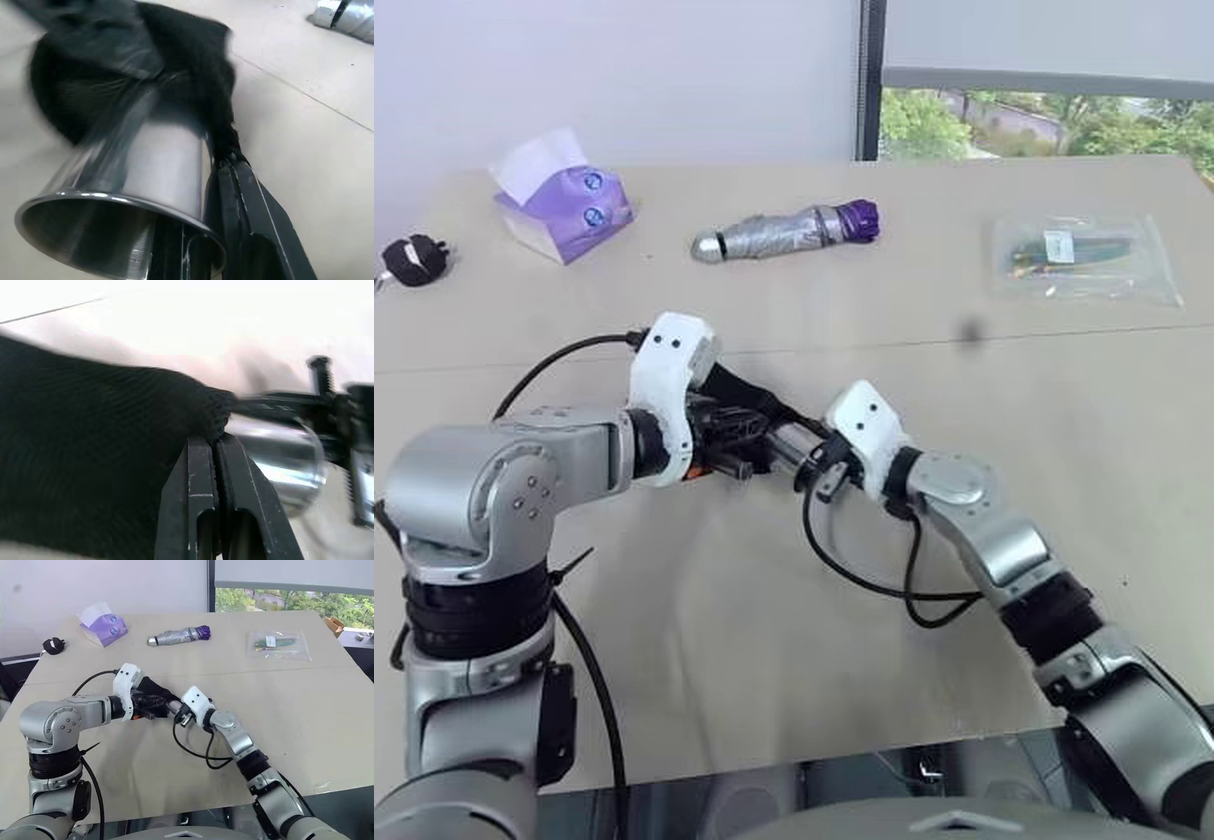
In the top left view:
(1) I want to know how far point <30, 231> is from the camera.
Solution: 65 mm
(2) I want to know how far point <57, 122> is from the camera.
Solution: 107 mm
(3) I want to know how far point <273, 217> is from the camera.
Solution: 60 mm
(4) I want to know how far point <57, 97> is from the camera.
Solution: 100 mm
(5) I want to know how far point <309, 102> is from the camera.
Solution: 173 mm
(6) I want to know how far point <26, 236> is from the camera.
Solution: 66 mm
